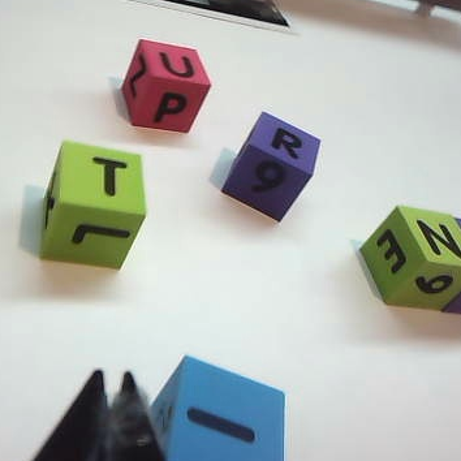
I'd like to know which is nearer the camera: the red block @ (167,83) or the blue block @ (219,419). The blue block.
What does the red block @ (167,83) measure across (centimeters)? 7.0 centimeters.
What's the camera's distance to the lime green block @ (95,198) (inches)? 12.8 inches.
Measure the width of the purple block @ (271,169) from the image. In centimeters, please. 5.2 centimeters.
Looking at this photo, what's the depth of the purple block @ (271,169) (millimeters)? 424 millimeters.
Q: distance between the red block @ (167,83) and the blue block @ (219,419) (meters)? 0.259 meters.
